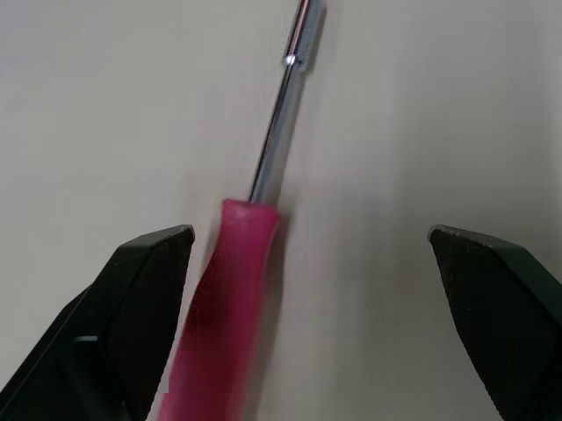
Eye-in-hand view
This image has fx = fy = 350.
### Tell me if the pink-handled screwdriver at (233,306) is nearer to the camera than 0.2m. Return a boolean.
True

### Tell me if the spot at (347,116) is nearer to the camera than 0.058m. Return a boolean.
False

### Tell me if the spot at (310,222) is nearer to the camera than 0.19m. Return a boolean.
True

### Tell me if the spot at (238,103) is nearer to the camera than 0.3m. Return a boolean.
True

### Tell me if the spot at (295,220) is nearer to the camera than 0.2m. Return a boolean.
True

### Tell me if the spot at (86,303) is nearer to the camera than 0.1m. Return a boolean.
True

